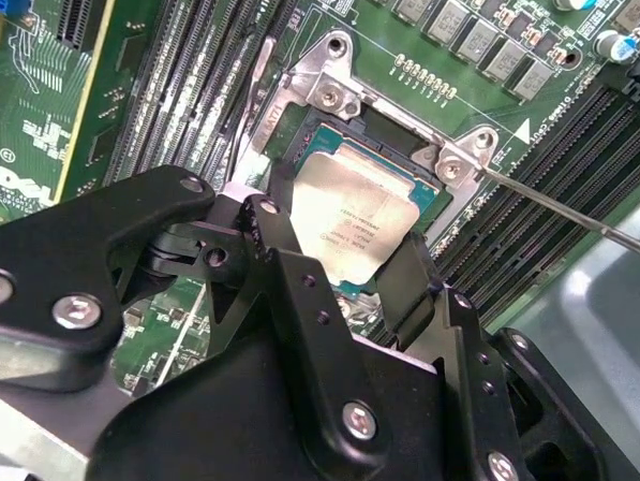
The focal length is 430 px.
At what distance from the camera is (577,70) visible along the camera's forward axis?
0.128 m

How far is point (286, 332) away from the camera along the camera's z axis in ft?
0.246

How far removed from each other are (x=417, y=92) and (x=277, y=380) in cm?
10.0

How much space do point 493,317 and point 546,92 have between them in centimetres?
9.1

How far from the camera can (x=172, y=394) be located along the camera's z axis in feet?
0.197

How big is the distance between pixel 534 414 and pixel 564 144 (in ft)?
0.285

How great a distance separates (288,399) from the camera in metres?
0.068

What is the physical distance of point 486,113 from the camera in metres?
0.135

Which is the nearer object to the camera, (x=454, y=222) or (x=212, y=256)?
(x=212, y=256)

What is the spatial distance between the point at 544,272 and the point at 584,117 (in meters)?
0.061

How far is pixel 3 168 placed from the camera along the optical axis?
0.150 metres

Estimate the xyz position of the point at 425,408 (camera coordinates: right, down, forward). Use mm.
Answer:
(20, 32, 81)

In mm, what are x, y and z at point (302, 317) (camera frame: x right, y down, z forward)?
(-3, 13, 75)

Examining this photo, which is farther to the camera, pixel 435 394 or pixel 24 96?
pixel 24 96

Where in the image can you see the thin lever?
(559,210)

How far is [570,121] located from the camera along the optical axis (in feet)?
0.436

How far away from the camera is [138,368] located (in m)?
0.205

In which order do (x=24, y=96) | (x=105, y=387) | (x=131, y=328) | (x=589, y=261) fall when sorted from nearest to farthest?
1. (x=105, y=387)
2. (x=24, y=96)
3. (x=589, y=261)
4. (x=131, y=328)
